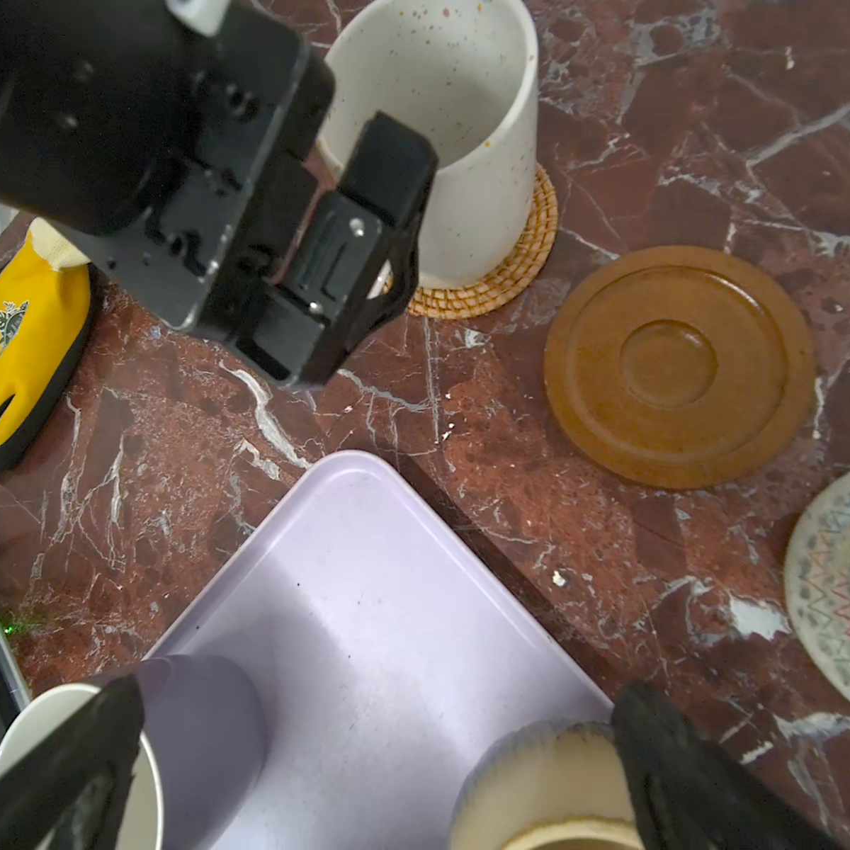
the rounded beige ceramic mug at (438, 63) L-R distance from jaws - 29 mm right
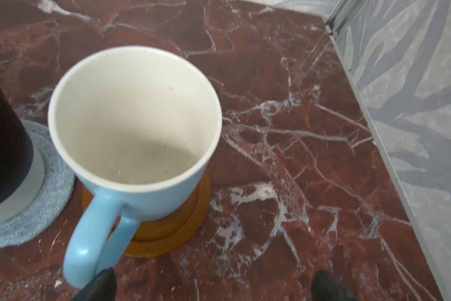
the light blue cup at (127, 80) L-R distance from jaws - 52 mm left
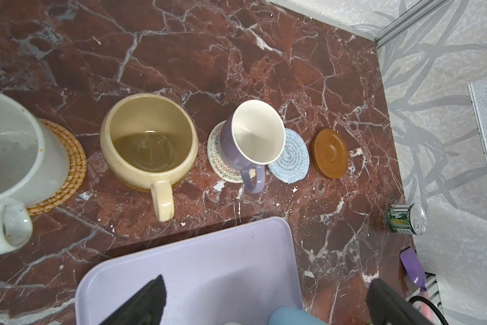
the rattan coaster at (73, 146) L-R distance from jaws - 239 mm left
